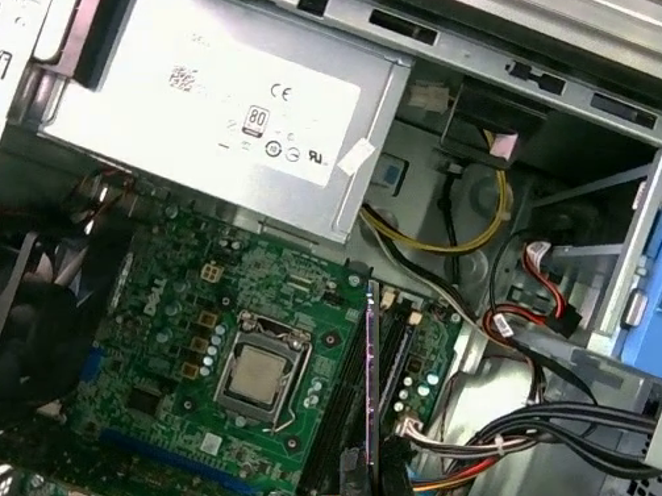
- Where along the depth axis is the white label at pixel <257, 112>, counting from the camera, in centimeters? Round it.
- 21 cm
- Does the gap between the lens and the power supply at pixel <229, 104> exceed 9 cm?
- Yes
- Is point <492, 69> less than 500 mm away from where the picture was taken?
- Yes
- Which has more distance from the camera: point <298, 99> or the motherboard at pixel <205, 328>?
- The motherboard at pixel <205, 328>
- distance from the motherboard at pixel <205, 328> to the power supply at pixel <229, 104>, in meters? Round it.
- 0.18 m
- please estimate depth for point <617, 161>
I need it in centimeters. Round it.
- 25 cm
